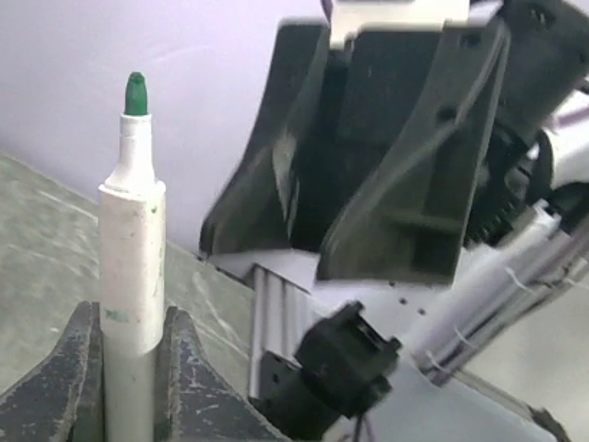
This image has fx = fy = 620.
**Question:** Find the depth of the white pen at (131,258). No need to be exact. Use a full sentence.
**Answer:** The camera's distance to the white pen at (131,258) comes out to 105 mm.

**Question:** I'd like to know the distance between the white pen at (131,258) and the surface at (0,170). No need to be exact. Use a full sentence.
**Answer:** The surface at (0,170) lies at a distance from the white pen at (131,258) of about 691 mm.

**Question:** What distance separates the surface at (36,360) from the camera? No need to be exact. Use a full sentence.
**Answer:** From the lens, the surface at (36,360) is about 511 mm away.

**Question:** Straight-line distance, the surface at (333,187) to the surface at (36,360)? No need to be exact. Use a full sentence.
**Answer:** The distance of the surface at (333,187) from the surface at (36,360) is about 361 mm.

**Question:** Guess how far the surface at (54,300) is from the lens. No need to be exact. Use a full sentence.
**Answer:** The estimated depth of the surface at (54,300) from the camera is 588 mm.

